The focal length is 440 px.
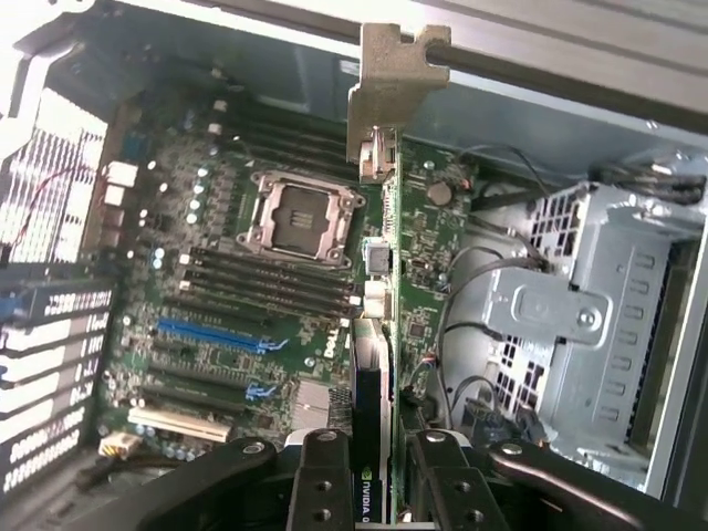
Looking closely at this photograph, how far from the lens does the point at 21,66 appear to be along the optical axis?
24.7 cm

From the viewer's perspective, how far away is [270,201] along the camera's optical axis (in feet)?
1.248

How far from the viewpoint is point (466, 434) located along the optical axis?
33.2 cm

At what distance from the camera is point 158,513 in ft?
0.244

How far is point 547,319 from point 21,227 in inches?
14.07

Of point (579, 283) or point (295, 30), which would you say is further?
point (579, 283)

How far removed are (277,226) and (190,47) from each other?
0.150 m

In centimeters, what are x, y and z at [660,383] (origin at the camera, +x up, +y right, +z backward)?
(-8.1, 22.1, -30.9)

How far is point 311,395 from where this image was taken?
14.96 inches

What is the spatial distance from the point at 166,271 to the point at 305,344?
139 millimetres

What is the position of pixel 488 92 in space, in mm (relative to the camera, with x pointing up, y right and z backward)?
(105, 80, -255)

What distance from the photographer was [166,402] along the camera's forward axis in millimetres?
383

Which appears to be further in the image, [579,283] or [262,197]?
[262,197]

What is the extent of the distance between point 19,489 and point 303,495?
1.106 feet

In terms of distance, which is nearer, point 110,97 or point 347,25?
point 347,25

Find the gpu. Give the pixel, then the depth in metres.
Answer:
[373,398], 0.126 metres

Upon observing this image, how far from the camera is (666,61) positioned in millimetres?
411

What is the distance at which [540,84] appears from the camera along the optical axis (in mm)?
240
